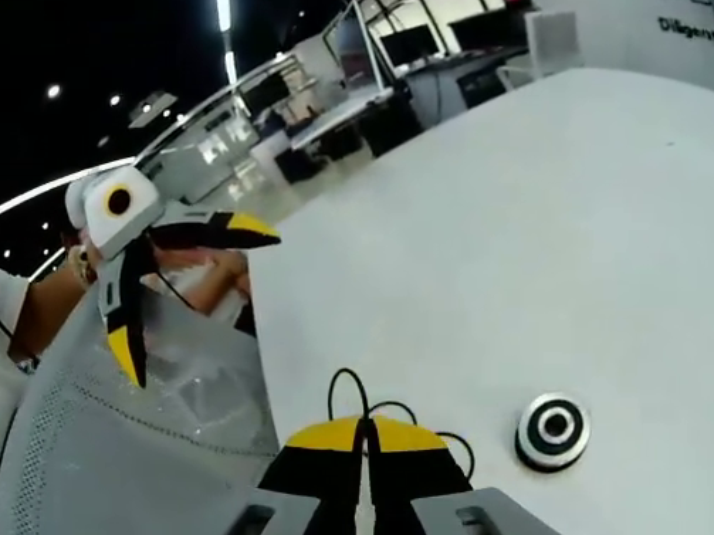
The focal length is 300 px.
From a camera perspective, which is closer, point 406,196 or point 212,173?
point 406,196

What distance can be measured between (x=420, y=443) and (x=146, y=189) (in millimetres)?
270

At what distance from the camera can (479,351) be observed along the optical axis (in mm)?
190

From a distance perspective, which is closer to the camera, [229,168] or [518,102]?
[518,102]

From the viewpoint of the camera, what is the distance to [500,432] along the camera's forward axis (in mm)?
141

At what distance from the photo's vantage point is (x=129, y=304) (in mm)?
189

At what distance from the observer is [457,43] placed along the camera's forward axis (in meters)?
2.59

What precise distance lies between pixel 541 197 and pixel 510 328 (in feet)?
0.56

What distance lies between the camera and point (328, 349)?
26.0 cm

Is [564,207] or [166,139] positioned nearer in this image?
[564,207]

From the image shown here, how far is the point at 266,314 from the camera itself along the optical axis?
1.153 feet

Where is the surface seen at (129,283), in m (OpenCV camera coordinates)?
(-0.198, 0.013, 0.206)

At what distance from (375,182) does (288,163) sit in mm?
3427

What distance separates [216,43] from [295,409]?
4610 millimetres

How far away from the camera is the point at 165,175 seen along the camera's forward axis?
14.259ft

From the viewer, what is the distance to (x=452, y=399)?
0.17m

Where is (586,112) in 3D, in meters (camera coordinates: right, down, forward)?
(0.421, -0.288, 0.375)

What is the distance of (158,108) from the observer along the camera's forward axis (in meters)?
3.35

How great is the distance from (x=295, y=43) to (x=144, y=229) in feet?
18.08

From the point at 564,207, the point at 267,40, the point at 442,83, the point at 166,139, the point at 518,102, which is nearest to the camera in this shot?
the point at 564,207

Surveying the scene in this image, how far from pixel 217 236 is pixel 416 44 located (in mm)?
2722

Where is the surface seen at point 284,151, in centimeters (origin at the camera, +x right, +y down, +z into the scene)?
(-91.5, -145.8, 348.9)

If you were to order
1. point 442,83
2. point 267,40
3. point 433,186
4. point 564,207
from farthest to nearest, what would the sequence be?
point 267,40, point 442,83, point 433,186, point 564,207
